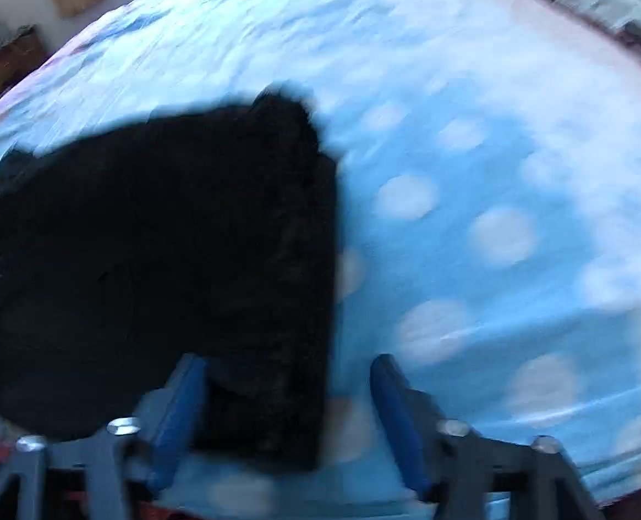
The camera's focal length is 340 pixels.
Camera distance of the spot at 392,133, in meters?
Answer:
0.209
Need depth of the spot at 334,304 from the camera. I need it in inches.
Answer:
6.2
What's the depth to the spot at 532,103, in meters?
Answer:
0.200
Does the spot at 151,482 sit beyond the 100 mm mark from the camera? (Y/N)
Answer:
N
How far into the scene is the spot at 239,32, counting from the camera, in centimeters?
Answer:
38.7
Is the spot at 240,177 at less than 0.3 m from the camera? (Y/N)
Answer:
Y
